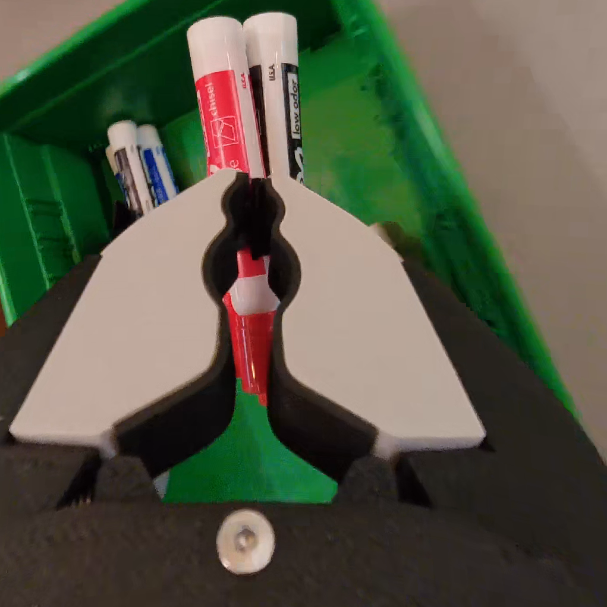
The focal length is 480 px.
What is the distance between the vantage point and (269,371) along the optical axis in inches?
3.27

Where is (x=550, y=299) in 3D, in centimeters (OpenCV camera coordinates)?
(12.6, -0.7, 26.7)

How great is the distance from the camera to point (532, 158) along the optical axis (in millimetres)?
259

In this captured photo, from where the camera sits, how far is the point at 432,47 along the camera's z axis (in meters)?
0.261

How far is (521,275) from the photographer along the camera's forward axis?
268 mm

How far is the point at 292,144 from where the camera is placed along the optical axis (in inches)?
5.94

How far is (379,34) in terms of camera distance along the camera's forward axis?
17.2cm

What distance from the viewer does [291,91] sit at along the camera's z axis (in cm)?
14.9

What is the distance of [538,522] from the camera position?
0.064 metres

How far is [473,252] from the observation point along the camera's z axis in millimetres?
190

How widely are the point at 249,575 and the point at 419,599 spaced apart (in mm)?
16

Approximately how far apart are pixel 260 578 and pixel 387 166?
0.250 meters

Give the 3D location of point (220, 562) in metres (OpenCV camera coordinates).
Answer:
(-0.009, 0.025, 0.054)

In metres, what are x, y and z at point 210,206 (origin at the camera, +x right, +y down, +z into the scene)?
(-0.022, -0.024, 0.108)
